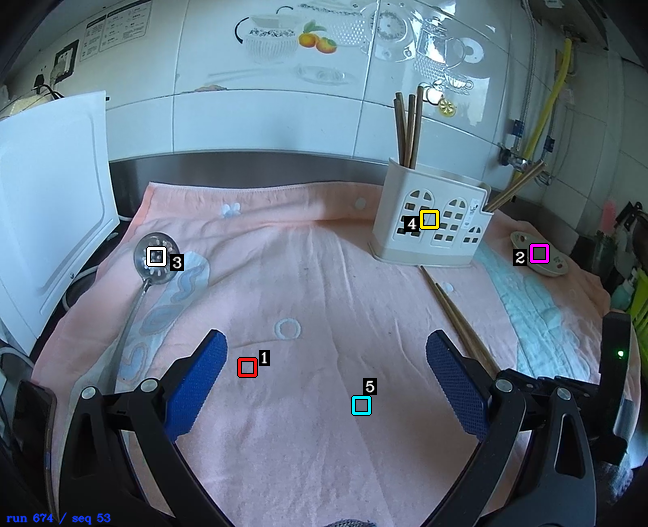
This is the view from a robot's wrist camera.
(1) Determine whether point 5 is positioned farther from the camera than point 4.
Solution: no
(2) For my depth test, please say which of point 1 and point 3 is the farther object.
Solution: point 3
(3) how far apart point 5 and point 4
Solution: 25.7cm
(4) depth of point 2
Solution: 47.1cm
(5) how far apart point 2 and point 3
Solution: 78.7cm
